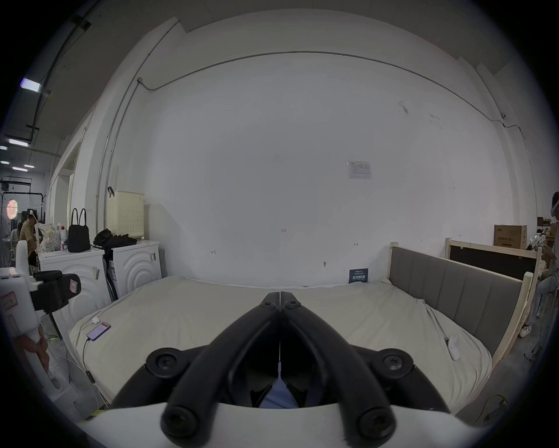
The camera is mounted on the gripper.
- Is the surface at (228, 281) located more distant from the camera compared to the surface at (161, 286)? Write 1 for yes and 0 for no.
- 1
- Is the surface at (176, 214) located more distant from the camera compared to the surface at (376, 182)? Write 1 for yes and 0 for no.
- 1
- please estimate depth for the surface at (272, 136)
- 1.35 m
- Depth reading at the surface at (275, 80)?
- 1.34 m
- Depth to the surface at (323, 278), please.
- 1.31 m
